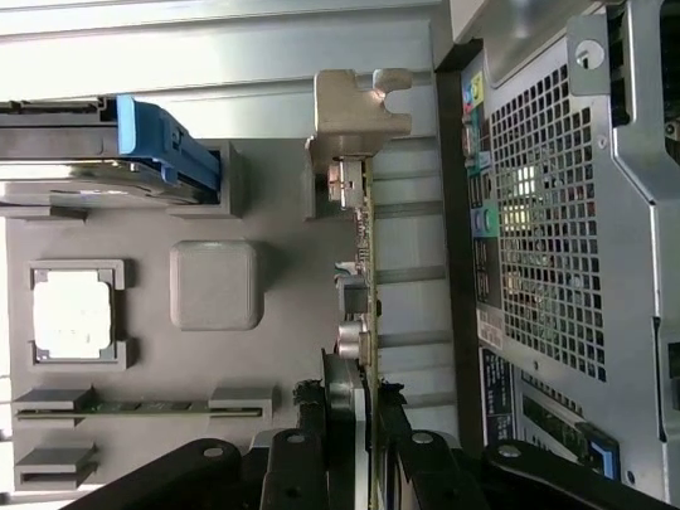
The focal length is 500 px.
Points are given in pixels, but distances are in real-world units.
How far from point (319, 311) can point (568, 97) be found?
7.03 inches

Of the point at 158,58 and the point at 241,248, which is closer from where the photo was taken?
the point at 241,248

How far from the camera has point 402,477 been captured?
0.098m

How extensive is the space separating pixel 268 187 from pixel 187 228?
0.055 m

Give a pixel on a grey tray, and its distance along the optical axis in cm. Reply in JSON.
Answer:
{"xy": [261, 199], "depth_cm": 29.4}

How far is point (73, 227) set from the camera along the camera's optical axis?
0.288 m

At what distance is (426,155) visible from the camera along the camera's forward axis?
30.4 centimetres

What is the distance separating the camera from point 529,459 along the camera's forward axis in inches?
3.99

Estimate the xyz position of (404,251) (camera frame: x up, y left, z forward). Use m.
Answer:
(0.002, -0.040, 0.306)

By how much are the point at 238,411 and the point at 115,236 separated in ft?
0.414

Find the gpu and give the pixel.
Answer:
(359,237)

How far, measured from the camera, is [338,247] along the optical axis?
29.9 centimetres

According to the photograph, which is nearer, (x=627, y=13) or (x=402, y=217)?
(x=627, y=13)

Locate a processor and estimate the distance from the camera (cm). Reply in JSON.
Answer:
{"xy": [74, 312], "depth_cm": 27.5}

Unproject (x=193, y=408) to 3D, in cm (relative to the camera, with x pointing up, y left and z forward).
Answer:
(-8.8, 8.4, 28.0)

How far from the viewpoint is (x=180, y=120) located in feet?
0.976

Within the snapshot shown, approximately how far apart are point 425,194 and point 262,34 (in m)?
0.138

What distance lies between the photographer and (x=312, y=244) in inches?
11.71

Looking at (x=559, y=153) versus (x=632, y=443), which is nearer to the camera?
(x=632, y=443)

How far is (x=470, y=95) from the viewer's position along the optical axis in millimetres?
275
